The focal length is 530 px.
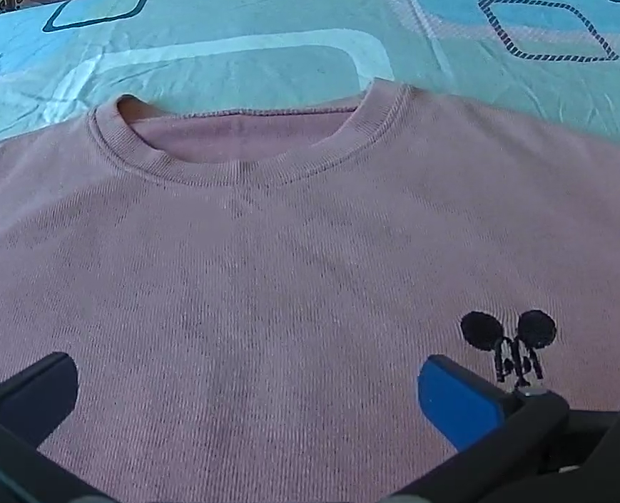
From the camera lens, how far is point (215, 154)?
0.300m

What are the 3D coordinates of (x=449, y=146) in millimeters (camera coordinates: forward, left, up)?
(294, -80, 59)

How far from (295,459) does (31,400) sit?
4.54 inches

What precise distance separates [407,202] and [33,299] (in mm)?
196

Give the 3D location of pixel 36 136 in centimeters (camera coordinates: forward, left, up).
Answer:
(32.4, 18.6, 7.9)

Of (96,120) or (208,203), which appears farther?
(96,120)

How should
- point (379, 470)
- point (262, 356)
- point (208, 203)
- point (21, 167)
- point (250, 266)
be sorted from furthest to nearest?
1. point (21, 167)
2. point (208, 203)
3. point (250, 266)
4. point (262, 356)
5. point (379, 470)

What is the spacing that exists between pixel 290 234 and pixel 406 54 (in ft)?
0.628

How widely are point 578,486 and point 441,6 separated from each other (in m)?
0.437

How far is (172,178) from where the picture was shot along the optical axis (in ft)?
0.951

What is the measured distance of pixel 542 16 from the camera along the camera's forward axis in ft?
1.346

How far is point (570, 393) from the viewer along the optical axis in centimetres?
20.1

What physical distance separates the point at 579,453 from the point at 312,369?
0.455ft

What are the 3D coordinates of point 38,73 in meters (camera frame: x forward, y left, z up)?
(0.389, 0.227, 0.151)

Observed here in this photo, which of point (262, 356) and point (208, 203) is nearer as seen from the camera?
point (262, 356)

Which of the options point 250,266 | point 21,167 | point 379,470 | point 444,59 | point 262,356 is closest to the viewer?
point 379,470

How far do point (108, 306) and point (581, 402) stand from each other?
21.8 centimetres

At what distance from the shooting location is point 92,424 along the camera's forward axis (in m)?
0.201

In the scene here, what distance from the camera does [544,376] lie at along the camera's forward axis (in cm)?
20.7

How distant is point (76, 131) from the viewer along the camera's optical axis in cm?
31.6

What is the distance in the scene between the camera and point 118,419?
203mm

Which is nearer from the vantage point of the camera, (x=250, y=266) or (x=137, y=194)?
(x=250, y=266)

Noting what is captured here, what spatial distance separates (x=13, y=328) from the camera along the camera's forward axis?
230 mm
